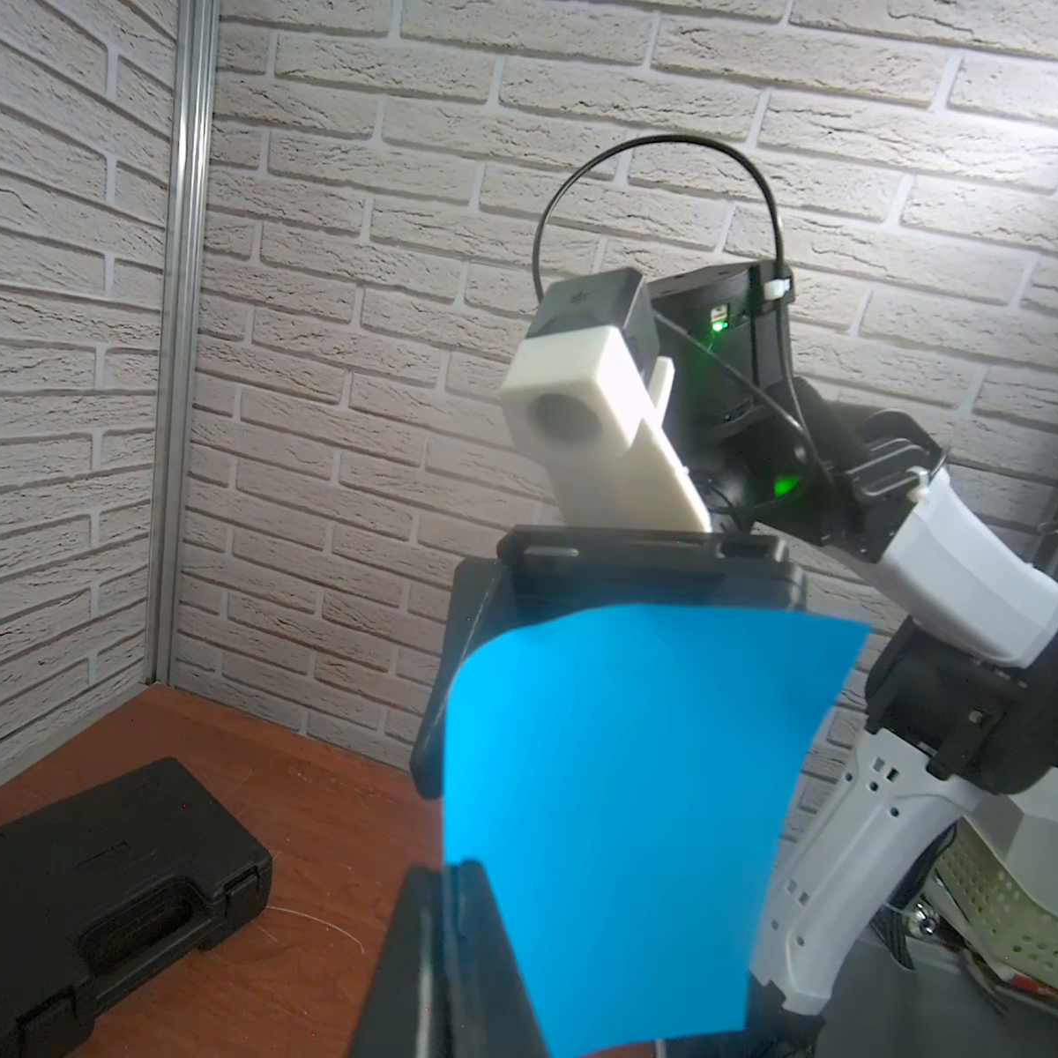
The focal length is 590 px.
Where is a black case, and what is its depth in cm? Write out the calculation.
Location: (57, 909)
Opposite edges: (49, 805), (129, 991)
Span in pixels = sqrt((129 - 49)**2 + (991 - 805)**2) = 202 px
True span ~ 17.5 cm
Distance = focal length * true span / span in pixels = 590 * 17.5 / 202 = 51.1 cm
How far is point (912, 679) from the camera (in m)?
0.393
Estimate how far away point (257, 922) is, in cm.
55.5
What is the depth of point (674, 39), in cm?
58.5
